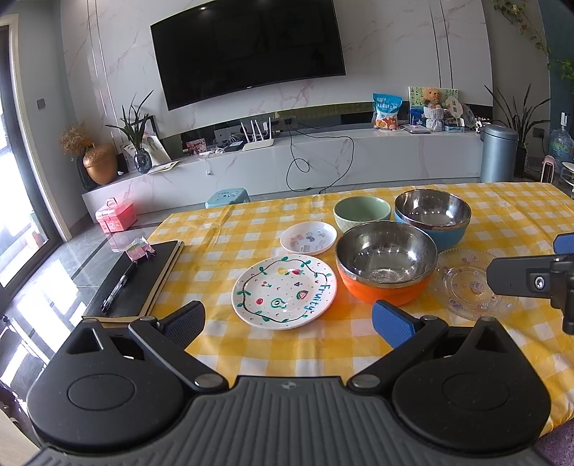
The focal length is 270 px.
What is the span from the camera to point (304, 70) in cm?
138.9

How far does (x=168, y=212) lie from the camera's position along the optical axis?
175.9 centimetres

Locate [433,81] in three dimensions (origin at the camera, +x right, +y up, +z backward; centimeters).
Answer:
(98.7, 107.4, -138.3)

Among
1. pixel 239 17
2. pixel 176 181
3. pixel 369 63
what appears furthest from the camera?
pixel 176 181

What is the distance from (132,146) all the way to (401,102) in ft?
6.385

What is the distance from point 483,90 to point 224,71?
1.826 m

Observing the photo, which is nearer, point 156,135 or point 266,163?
point 266,163

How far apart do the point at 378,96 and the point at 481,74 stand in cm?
88.1

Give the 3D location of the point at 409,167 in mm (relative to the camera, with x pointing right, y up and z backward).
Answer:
(758, 452, -1508)

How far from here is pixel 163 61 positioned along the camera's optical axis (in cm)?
135.6

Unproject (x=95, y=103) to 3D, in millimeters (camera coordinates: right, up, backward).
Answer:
(-1614, 1149, -1591)

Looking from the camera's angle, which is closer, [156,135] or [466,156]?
[466,156]

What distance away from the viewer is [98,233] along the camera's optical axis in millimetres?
1769

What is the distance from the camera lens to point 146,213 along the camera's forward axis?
1.830m

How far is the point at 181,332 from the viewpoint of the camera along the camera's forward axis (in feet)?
0.372

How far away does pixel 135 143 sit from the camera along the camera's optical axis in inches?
64.54

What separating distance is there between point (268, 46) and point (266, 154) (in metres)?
0.705

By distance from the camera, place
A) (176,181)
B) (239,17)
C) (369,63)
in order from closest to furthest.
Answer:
(239,17) → (369,63) → (176,181)

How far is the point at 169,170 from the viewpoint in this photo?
5.420 ft

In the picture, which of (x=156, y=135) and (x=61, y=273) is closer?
(x=61, y=273)

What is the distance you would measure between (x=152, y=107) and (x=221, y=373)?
200.1 centimetres

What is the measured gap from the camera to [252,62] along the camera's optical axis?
4.517ft

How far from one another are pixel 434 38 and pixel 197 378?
206.2 centimetres
